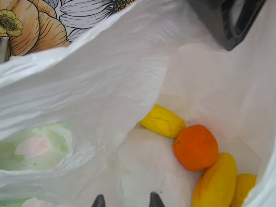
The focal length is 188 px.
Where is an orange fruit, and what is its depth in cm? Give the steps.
Pixel: (195, 147)
Opposite edges: (178, 159), (213, 136)
Size in pixels = sqrt((213 - 178)^2 + (159 - 136)^2) = 42 px
True size: about 7.5 cm
Distance = focal length * true size / size in pixels = 188 * 7.5 / 42 = 33.6 cm
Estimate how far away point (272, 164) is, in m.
0.105
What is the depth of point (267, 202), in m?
0.103
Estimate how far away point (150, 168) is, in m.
0.326
